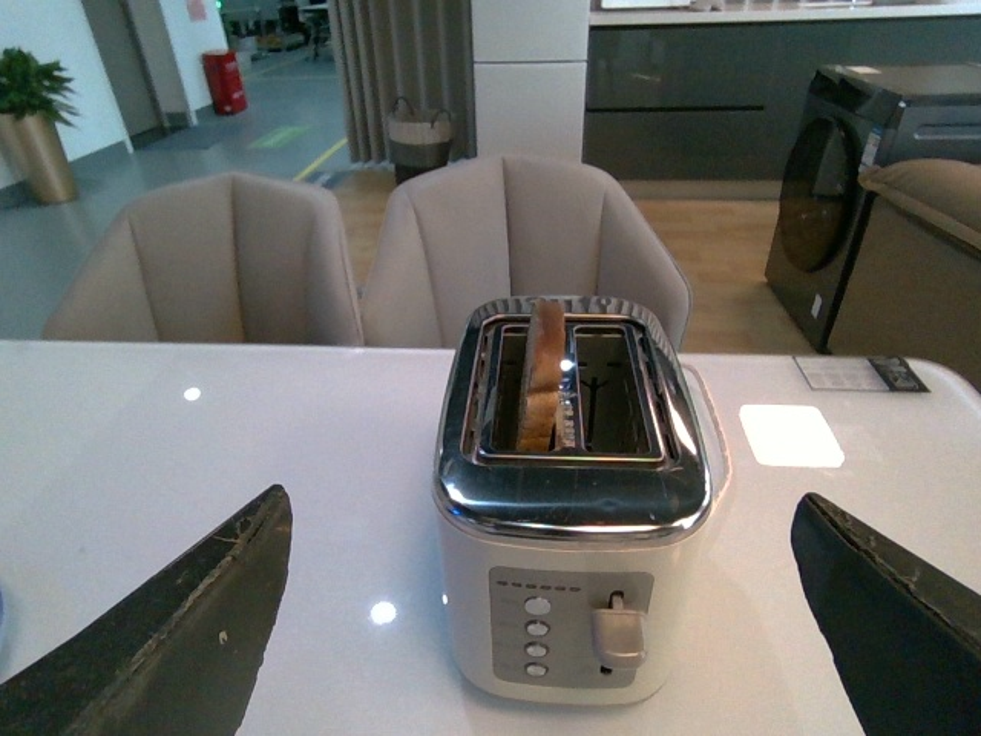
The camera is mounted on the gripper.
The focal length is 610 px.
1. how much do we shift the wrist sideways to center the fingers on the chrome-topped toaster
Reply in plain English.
Approximately 30mm to the right.
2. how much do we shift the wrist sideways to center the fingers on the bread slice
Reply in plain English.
Approximately 25mm to the right.
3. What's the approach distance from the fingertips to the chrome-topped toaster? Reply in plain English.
141mm from the fingertips.
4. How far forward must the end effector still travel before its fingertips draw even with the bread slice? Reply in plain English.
About 265mm.
